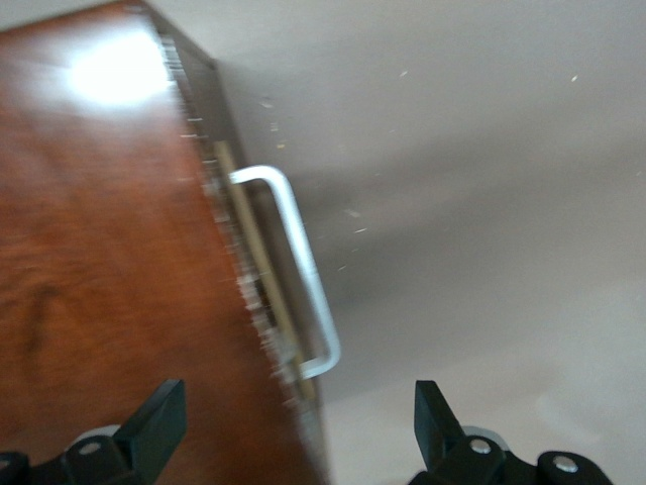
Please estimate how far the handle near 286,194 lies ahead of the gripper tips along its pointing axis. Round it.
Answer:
About 14 cm.
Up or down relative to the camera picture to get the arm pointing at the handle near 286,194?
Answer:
Up.
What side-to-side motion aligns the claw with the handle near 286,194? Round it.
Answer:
Left 2 cm.
